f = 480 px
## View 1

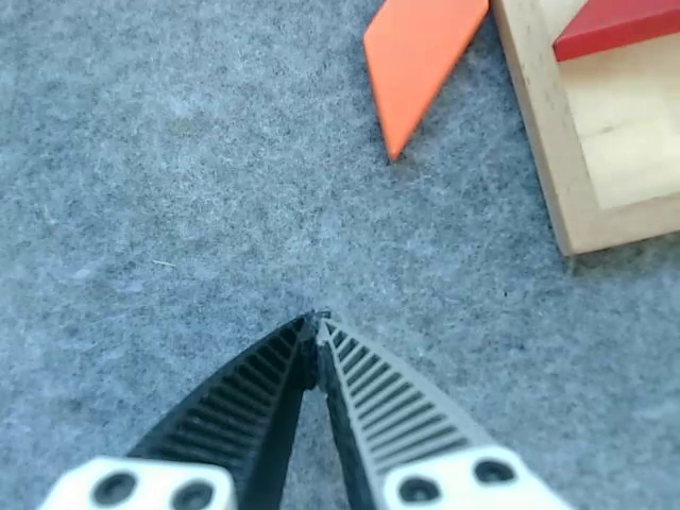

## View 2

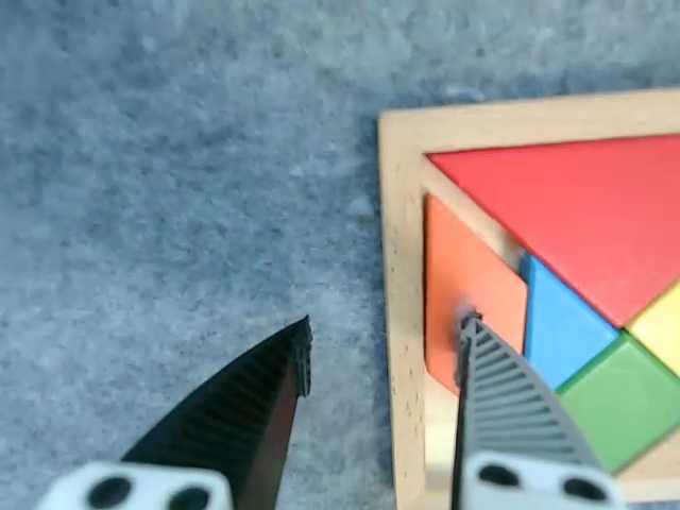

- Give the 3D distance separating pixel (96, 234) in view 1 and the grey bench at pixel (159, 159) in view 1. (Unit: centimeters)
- Straight-line distance, pixel (96, 234) in view 1 to the grey bench at pixel (159, 159) in view 1: 2.9 centimeters.
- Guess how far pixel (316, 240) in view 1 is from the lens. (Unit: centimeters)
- Judging by eye, pixel (316, 240) in view 1 is 13.5 centimeters from the camera.
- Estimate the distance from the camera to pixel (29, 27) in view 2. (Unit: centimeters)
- The estimated depth of pixel (29, 27) in view 2 from the camera is 10.7 centimeters.
